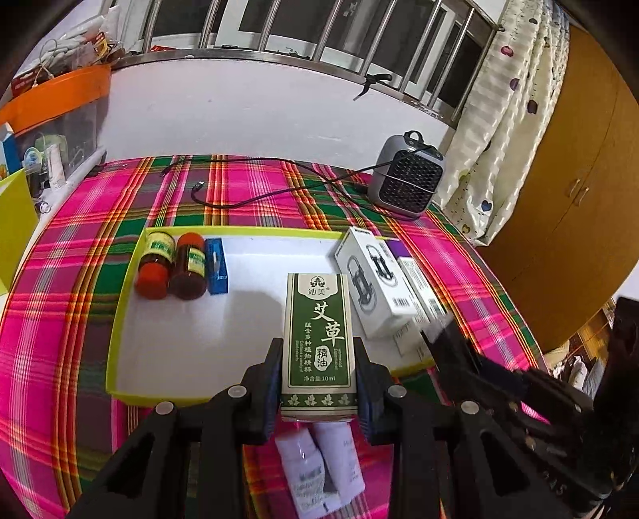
the green essential-oil box width (real): 1 inch
the green essential-oil box depth: 4 inches
viewer distance to the red-capped jars: 7 inches
